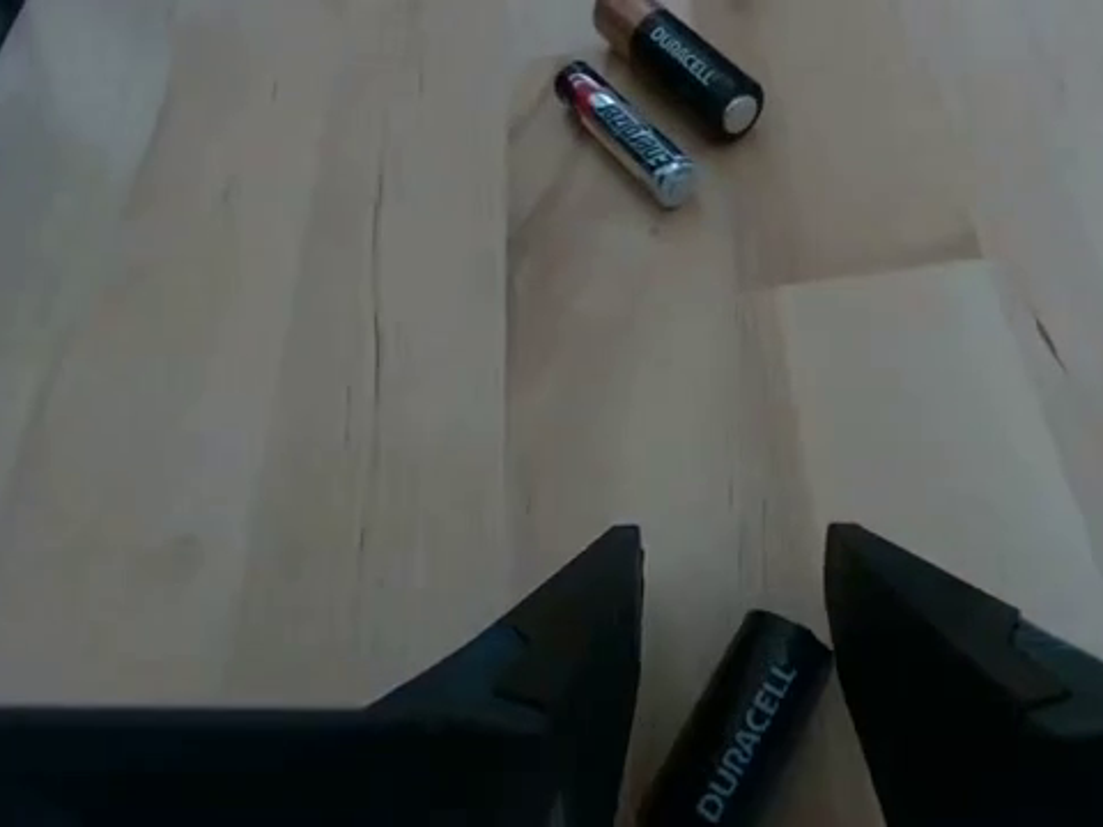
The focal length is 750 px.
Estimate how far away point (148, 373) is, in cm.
15.0
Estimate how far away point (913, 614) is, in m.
0.07
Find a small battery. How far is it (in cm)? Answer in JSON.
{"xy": [616, 125], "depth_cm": 15.7}
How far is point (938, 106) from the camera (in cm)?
15.9
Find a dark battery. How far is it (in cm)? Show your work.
Pixel: (754, 708)
Endpoints: (692, 711), (787, 761)
Apparent size = √((787 − 692)² + (761 − 711)²) = 107 px
Actual size ≈ 1.4 cm
Depth = focal length × actual size ÷ apparent size = 750 × 1.4 ÷ 107 = 9.8 cm
